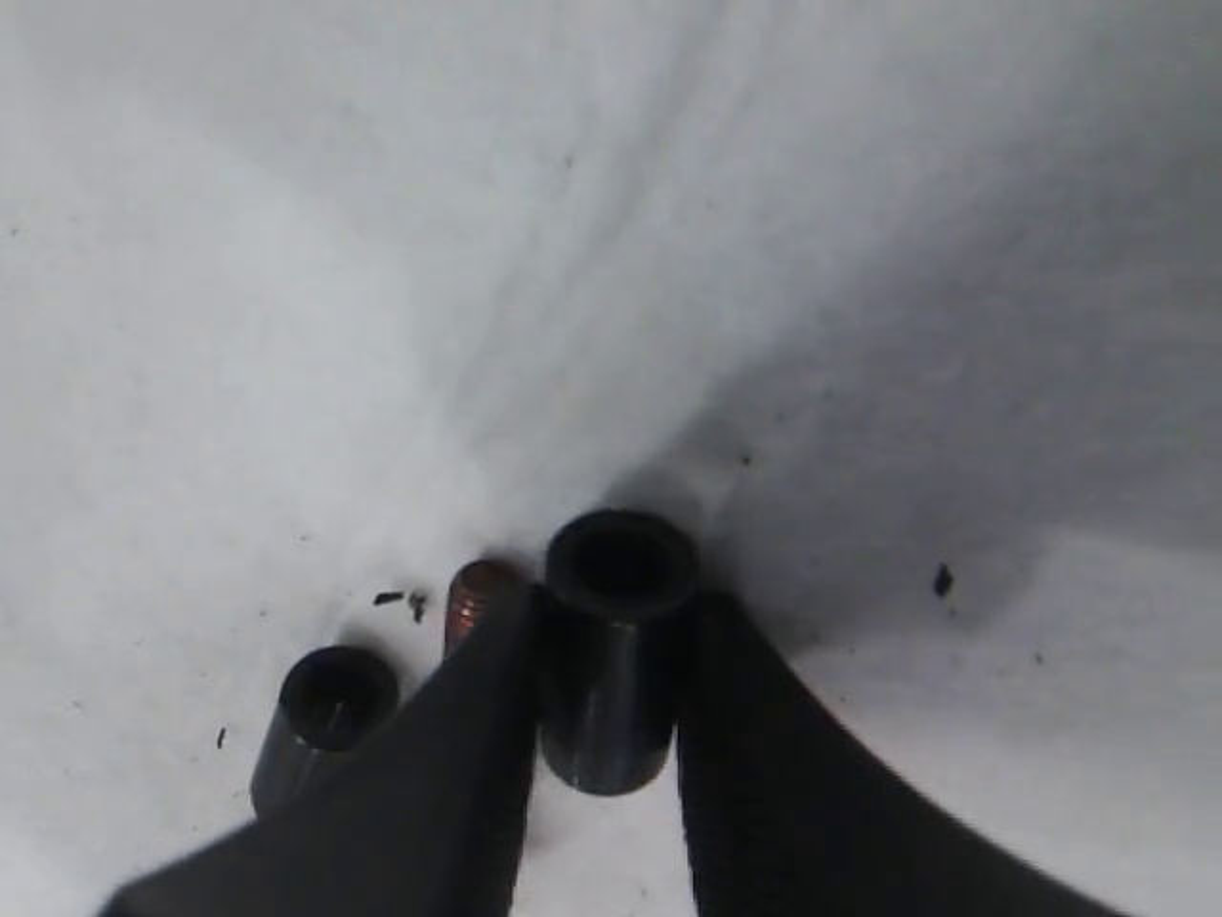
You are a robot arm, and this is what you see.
<question>How wide must the gripper open to fit around the black sleeve?</question>
<answer>1.5 centimeters.</answer>
<question>Estimate the physical length of the black sleeve from the picture.</question>
<answer>3.6 centimeters.</answer>
